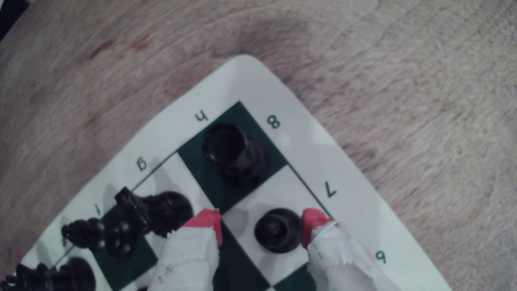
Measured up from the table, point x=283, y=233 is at 17 mm.
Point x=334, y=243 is 40 mm above the table.
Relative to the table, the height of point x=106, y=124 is 0 mm.
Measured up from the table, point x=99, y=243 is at 26 mm.
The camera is 139 mm above the table.
